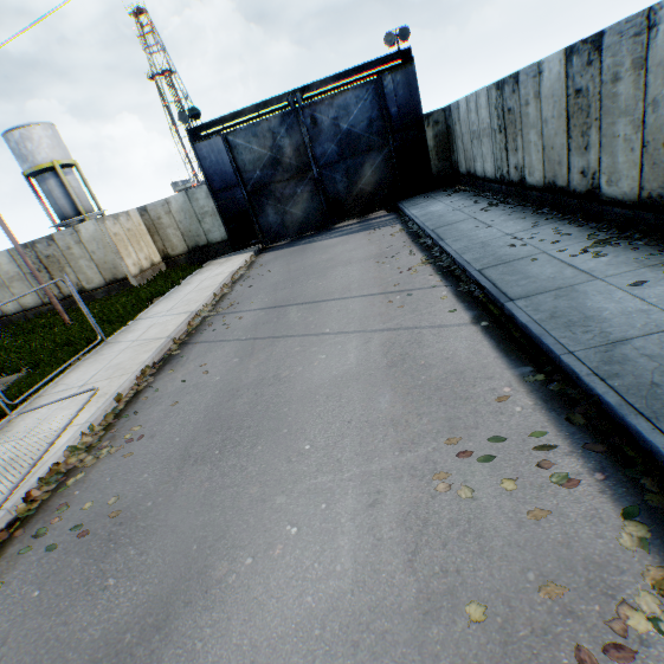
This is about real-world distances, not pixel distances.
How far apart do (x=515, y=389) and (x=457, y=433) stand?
3.30ft

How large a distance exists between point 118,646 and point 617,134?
1036 centimetres

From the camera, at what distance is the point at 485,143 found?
1391 cm

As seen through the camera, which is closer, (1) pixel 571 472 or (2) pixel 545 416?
(1) pixel 571 472

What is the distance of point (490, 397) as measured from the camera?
4.60 meters

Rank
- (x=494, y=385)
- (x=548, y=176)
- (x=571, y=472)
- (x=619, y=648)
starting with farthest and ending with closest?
(x=548, y=176) → (x=494, y=385) → (x=571, y=472) → (x=619, y=648)

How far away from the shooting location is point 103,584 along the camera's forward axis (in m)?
3.75

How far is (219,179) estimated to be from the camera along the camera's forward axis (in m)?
19.8

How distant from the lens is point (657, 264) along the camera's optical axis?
5934mm

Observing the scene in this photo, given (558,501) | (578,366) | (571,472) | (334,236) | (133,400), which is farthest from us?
(334,236)

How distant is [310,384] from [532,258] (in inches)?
200

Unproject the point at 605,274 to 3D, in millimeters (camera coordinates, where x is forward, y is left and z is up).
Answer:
(6156, -4411, 923)

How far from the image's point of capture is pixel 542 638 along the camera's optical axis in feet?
7.72

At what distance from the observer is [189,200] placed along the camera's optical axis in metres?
20.3

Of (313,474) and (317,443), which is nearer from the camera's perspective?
(313,474)

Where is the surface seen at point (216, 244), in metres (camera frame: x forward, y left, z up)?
(21.15, 6.39, 4.78)

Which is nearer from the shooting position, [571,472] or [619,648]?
[619,648]

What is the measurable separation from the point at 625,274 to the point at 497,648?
19.1 ft

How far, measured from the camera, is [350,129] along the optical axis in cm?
1873

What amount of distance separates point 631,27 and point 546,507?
7.74 m

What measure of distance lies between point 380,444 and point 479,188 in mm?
14182

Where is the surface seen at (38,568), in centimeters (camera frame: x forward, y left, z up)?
(421, 336, -272)

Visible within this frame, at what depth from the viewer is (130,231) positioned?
19.5 metres
